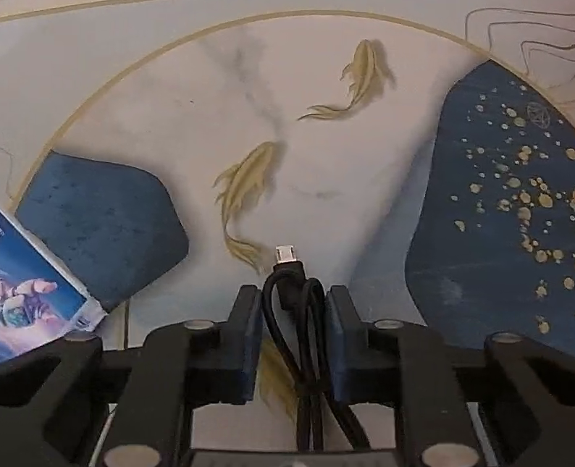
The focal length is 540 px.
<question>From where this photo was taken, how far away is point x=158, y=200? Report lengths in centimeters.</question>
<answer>19.0 cm</answer>
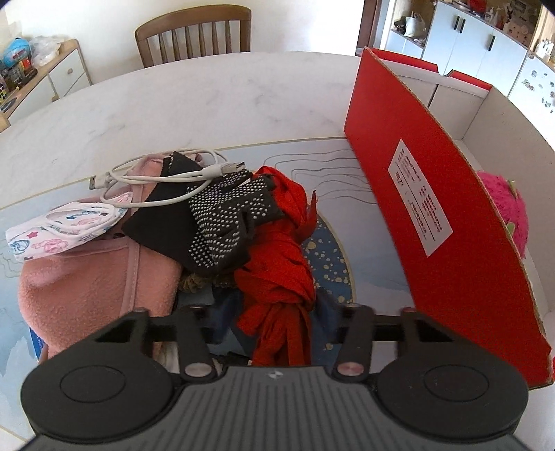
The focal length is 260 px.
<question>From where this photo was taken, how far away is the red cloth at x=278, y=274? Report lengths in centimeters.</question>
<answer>13.2 cm</answer>
